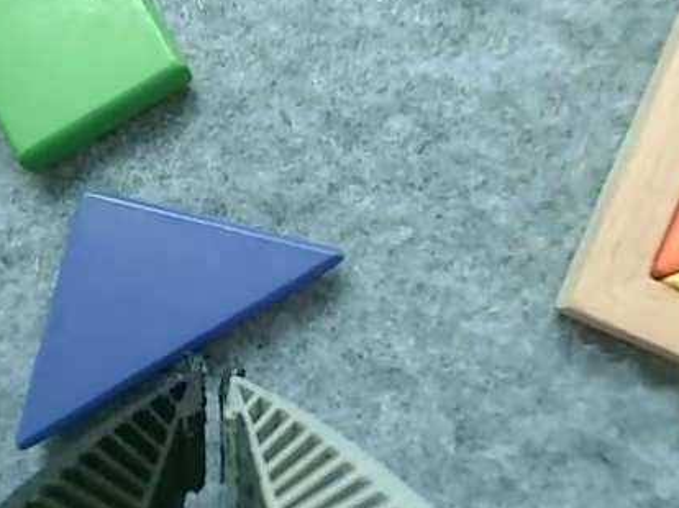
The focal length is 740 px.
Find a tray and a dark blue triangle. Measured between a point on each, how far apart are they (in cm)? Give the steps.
Tray: pixel (666, 218), depth ≈ 12.2 cm
Dark blue triangle: pixel (153, 305), depth ≈ 12.7 cm
Gap in the image plane ≈ 8.6 cm
Depth gap = 12.7 - 12.2 = 0.5 cm
Distance = sqrt(gap in the image plane^2 + depth gap^2) = sqrt(8.6^2 + 0.5^2) = 8.6 cm
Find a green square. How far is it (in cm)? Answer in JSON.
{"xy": [66, 40], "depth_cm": 13.4}
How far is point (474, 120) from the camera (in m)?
0.135
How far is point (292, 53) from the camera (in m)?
0.139
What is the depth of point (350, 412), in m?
0.131
